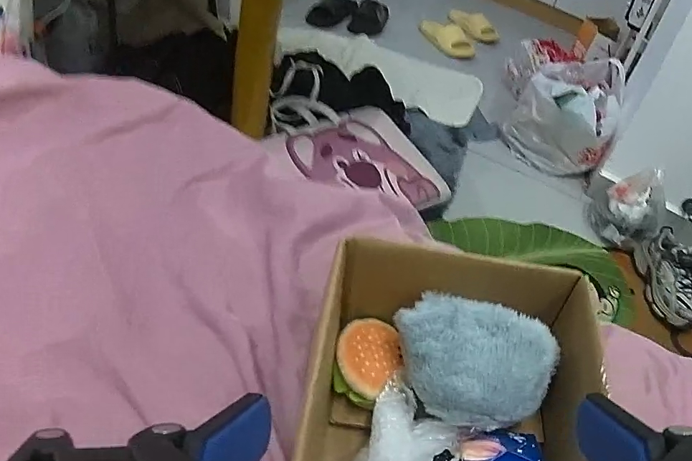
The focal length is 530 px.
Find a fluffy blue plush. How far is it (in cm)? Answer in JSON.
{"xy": [477, 362], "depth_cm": 29.0}
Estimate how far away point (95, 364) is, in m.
0.301
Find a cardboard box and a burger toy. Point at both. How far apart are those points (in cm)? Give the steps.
Cardboard box: pixel (566, 297), depth ~ 33.8 cm
Burger toy: pixel (366, 358), depth ~ 32.5 cm
Difference in the image plane ~ 13.3 cm
Depth difference = 33.8 - 32.5 = 1.3 cm
Straight-line distance = sqrt(difference in the image plane**2 + depth difference**2) = sqrt(13.3**2 + 1.3**2) = 13.4 cm
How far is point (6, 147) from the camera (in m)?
0.383
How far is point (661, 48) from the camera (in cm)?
113.1
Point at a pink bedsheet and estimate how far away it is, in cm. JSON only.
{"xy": [75, 254], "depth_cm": 34.3}
